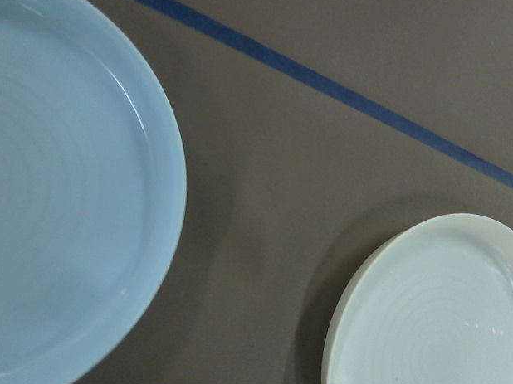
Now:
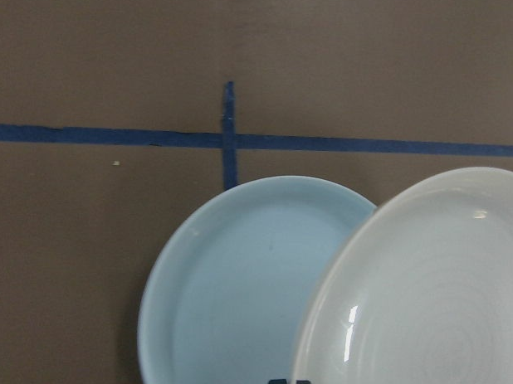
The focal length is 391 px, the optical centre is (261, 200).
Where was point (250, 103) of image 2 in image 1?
out of view
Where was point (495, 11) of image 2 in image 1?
out of view
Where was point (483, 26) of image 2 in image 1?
out of view
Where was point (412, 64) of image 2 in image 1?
out of view
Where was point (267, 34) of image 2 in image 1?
out of view
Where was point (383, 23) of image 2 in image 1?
out of view
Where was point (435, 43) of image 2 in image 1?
out of view
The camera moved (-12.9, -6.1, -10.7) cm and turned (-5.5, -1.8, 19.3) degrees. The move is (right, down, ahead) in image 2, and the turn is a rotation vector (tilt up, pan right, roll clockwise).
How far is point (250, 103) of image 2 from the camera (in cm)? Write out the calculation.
Match in image 1: out of view, so can't triangulate
Estimated depth ≈ 25.9 cm
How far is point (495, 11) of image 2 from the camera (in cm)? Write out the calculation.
Match in image 1: out of view, so can't triangulate
Estimated depth ≈ 33.1 cm
